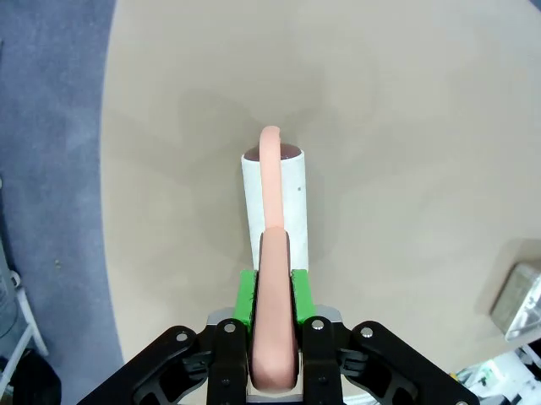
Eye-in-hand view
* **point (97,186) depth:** 101.0 cm.
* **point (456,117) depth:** 25.8 cm.
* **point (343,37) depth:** 21.7 cm.
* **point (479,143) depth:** 27.2 cm.
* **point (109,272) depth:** 25.5 cm.
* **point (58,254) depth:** 107.2 cm.
